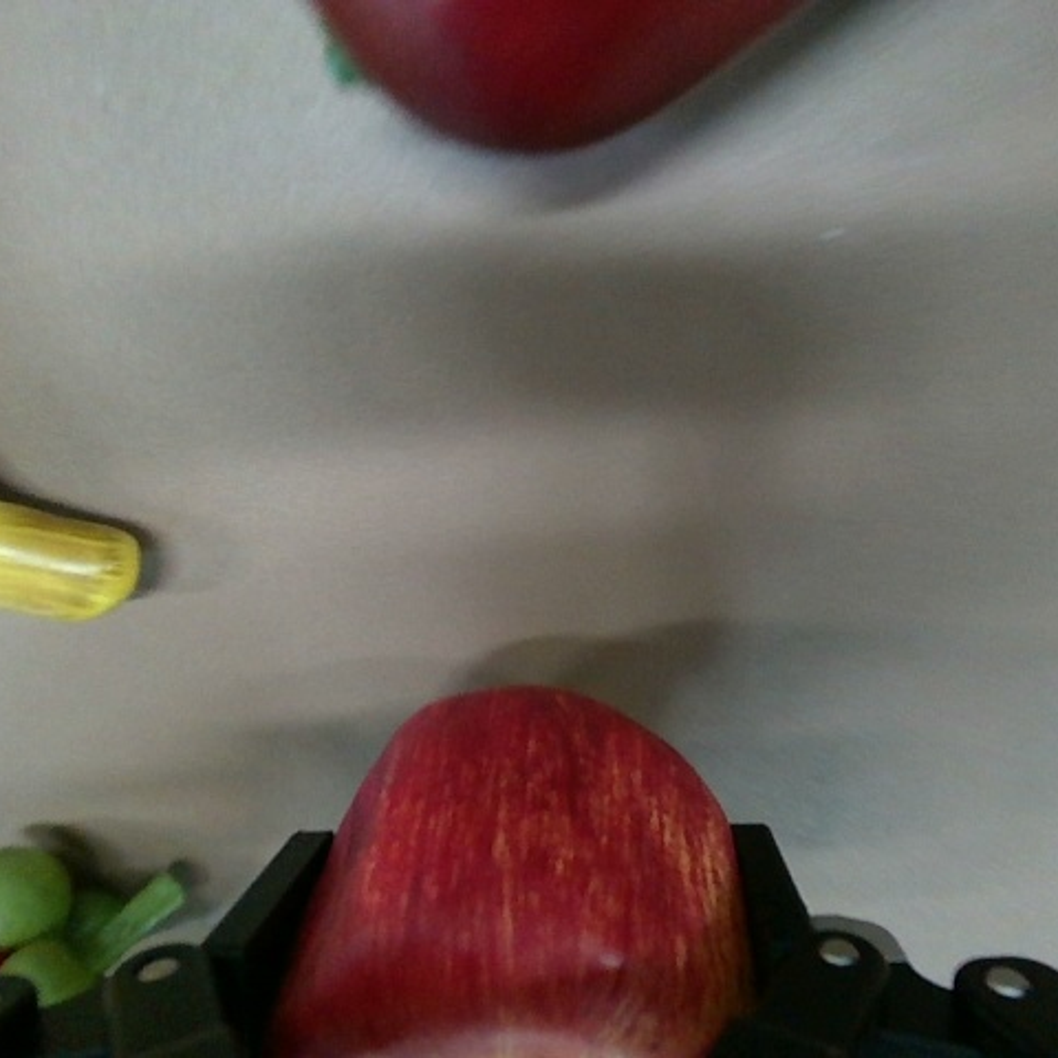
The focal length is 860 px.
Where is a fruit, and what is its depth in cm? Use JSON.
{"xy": [527, 893], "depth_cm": 10.8}
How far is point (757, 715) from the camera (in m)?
0.165
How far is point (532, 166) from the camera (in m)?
0.123
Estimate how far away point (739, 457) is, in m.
0.142
